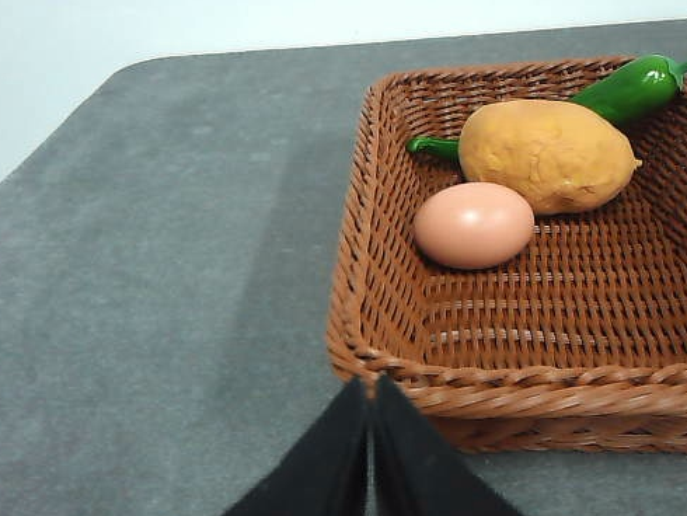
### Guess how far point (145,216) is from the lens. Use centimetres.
around 42.6 cm

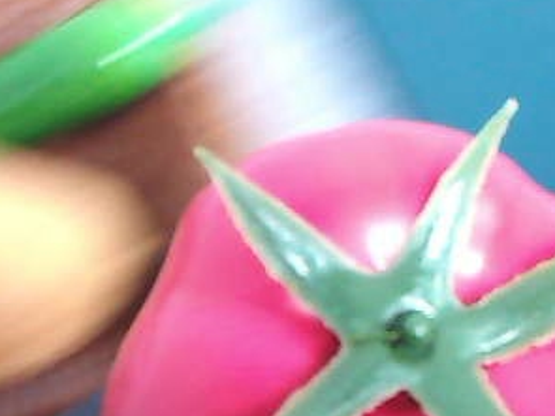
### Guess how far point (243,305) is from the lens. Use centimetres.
around 10.9 cm

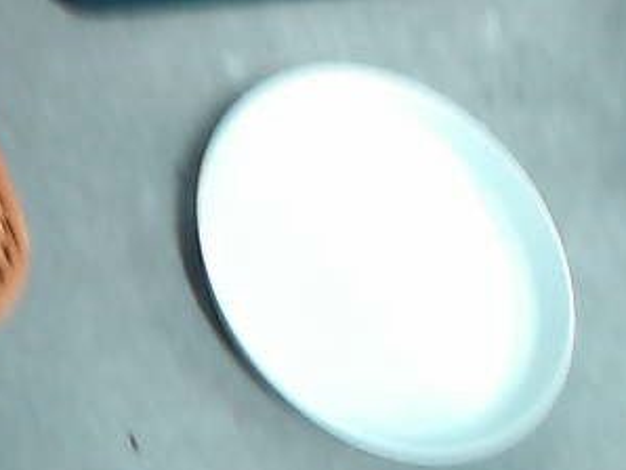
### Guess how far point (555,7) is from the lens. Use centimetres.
around 58.3 cm

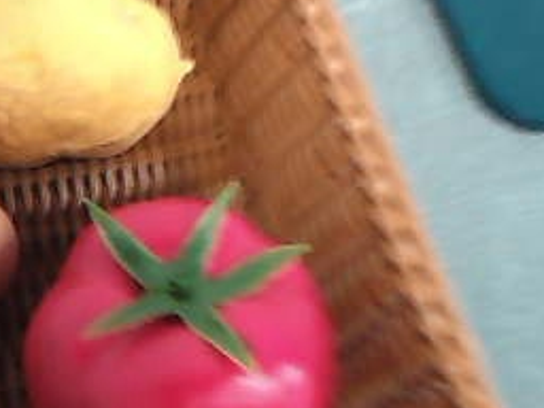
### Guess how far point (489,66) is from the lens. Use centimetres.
around 36.6 cm

